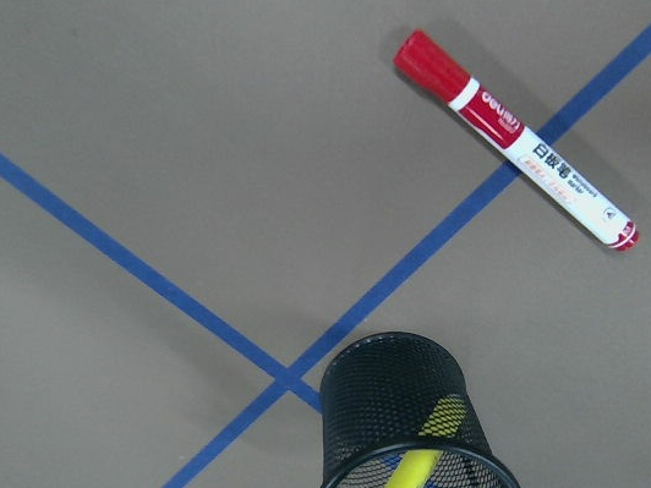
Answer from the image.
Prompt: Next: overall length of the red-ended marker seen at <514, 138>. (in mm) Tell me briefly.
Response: The span of the red-ended marker seen at <514, 138> along its longest direction is 145 millimetres.

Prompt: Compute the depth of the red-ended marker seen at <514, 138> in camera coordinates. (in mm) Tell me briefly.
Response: The z-distance from the camera to the red-ended marker seen at <514, 138> is 250 millimetres.

